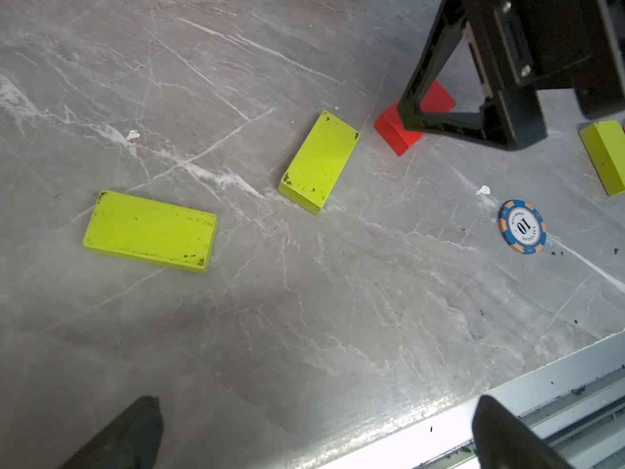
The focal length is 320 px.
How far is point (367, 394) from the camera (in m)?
0.188
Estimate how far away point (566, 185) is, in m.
0.272
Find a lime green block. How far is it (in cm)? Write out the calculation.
Location: (138, 228)
Opposite edges: (144, 260), (156, 201)
Span in the image = sqrt((156 - 144)^2 + (260 - 201)^2) = 60 px
True span: about 3.0 cm
Depth = focal length * true span / span in the image = 320 * 3.0 / 60 = 16.0 cm
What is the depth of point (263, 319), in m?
0.186
